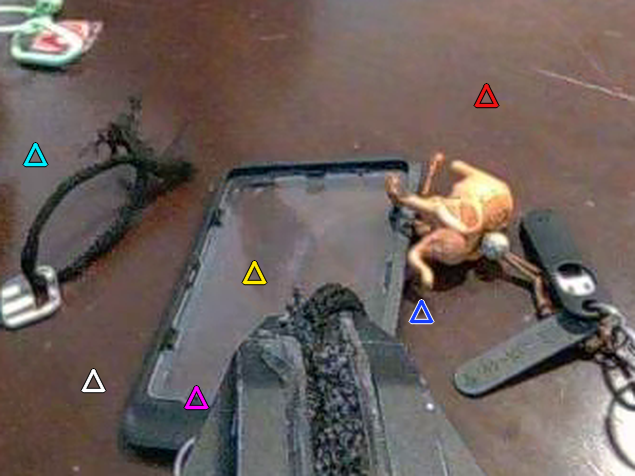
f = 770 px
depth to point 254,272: 22 centimeters.
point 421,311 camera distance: 20 centimeters.
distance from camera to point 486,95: 26 centimeters.
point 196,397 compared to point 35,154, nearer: Point 196,397.
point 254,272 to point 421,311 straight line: 5 centimeters.
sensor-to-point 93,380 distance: 21 centimeters.
